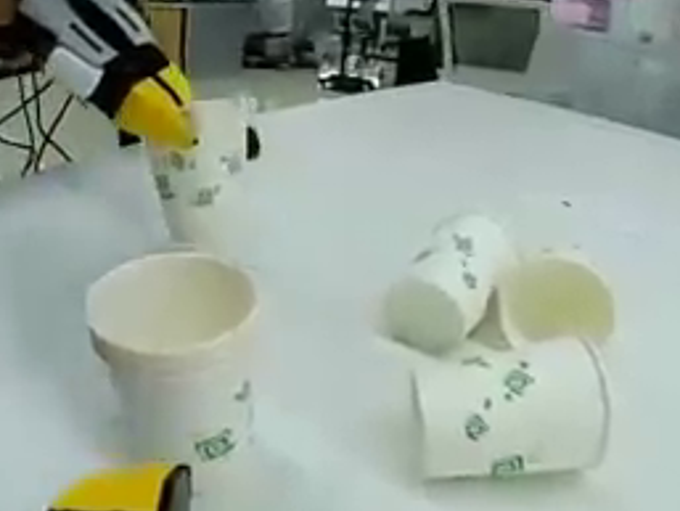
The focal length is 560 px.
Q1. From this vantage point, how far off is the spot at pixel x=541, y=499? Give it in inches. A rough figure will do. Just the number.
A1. 10

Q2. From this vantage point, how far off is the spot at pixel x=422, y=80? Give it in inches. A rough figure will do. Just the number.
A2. 159

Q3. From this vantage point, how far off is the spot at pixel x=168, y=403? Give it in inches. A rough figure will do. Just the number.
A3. 8

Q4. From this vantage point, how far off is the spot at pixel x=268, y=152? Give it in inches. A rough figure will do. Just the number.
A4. 28

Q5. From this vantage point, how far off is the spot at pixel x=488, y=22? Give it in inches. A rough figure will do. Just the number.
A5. 71

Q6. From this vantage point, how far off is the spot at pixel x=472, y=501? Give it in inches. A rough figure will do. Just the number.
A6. 10

